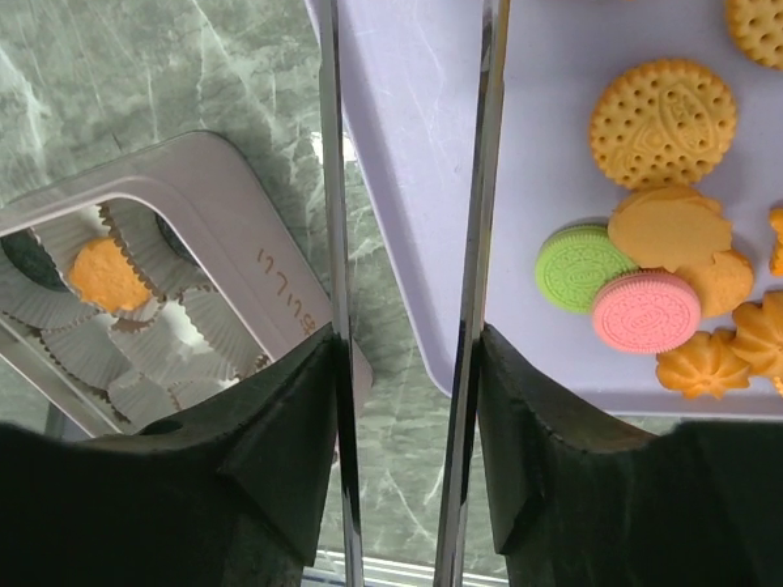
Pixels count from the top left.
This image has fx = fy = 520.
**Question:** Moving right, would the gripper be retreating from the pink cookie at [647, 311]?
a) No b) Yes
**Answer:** a

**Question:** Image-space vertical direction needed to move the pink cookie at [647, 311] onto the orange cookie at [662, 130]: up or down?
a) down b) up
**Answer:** b

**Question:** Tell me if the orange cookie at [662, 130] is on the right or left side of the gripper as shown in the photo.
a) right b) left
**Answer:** a

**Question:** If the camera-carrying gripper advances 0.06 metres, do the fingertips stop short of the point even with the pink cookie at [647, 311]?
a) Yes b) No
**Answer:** b

